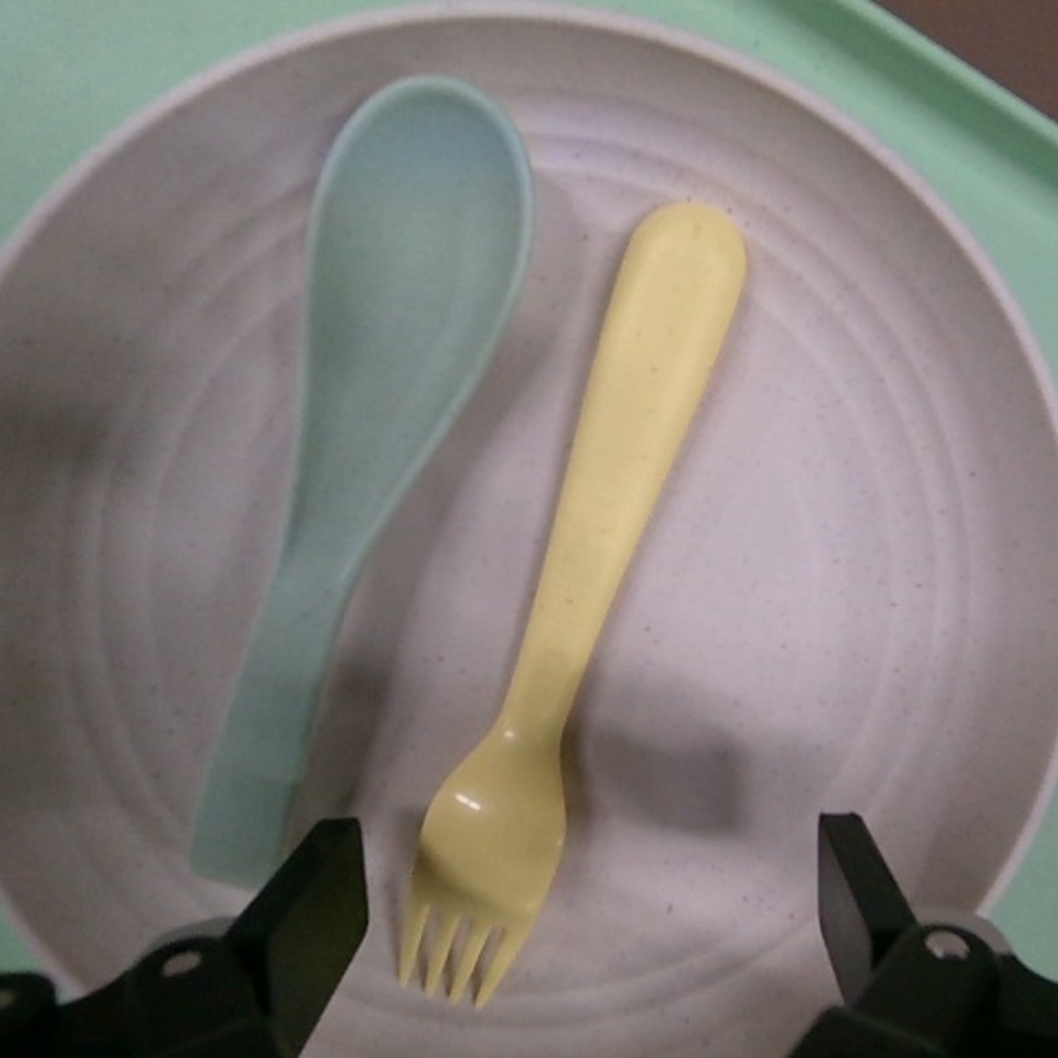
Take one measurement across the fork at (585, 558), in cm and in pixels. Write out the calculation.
Physical size ≈ 15.7 cm
Edges: (442, 991), (703, 207)
Apparent size = √((703 - 442)² + (991 - 207)²) = 826 px
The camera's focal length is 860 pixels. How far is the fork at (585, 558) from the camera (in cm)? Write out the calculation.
Depth = focal length × physical size / apparent size = 860 × 15.7 / 826 = 16.3 cm
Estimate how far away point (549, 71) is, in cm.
14.2
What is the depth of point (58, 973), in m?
0.148
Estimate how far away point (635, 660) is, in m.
0.166
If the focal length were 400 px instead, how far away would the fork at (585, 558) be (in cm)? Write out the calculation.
Depth = focal length × physical size / apparent size = 400 × 15.7 / 826 = 7.6 cm
